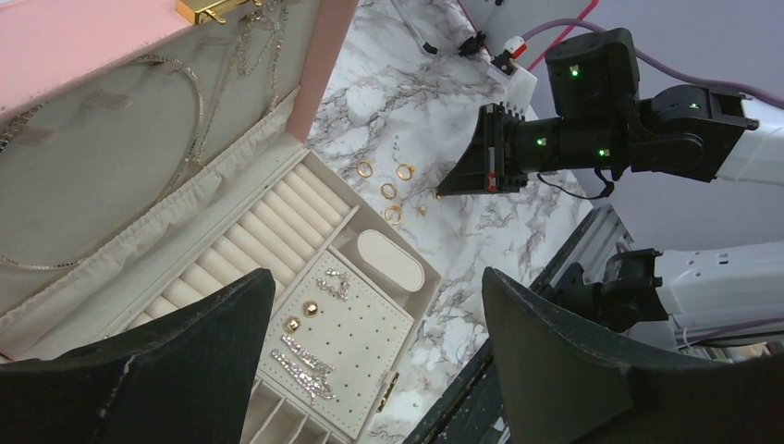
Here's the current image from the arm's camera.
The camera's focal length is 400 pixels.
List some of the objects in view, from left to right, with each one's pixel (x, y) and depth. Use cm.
- silver rhinestone earring: [309, 359], 27.8 cm
- gold stud earring: [310, 307], 29.2 cm
- silver rhinestone earring: [316, 386], 27.3 cm
- silver rhinestone earring: [341, 293], 31.1 cm
- gold ring: [364, 167], 47.0 cm

